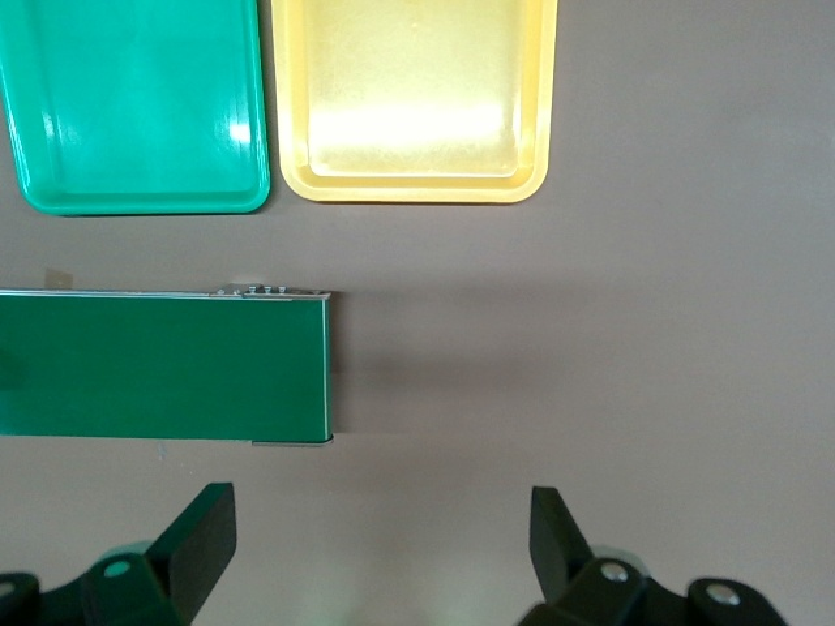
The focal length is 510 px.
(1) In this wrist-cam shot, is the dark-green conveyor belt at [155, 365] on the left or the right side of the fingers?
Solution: To reach the dark-green conveyor belt at [155, 365], the hand has to go left.
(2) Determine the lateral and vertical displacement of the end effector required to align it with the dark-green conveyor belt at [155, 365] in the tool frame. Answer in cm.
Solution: Aligning the claw with the dark-green conveyor belt at [155, 365] in the gripper's frame takes 24.9 centimeters to the left and 3.0 centimeters down.
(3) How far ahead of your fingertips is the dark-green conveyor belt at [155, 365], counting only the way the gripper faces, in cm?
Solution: In the gripper's forward direction, the gap from the tips to the dark-green conveyor belt at [155, 365] measures 33.7 centimeters.
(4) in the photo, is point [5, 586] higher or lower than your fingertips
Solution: Point [5, 586] is lower in the photo.
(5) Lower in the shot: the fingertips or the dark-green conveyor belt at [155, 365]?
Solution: In the shot, the fingertips appear lower than the dark-green conveyor belt at [155, 365].
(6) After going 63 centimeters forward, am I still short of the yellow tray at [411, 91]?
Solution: no
